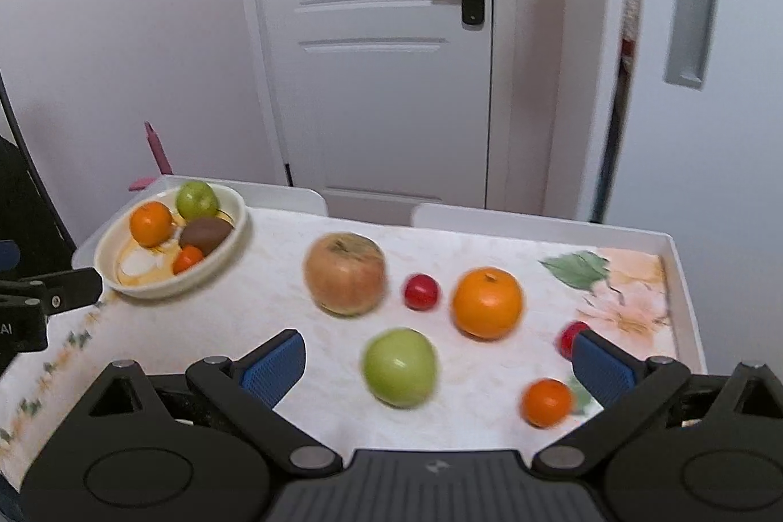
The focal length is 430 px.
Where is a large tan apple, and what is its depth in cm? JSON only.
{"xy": [346, 272], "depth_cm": 33.4}
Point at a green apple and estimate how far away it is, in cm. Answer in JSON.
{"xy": [400, 368], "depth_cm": 27.6}
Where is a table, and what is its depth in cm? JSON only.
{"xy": [681, 282], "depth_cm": 33.7}
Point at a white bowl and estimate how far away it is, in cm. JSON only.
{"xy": [233, 237], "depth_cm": 40.8}
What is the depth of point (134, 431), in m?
0.053
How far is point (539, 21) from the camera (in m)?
1.044
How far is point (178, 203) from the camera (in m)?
0.447
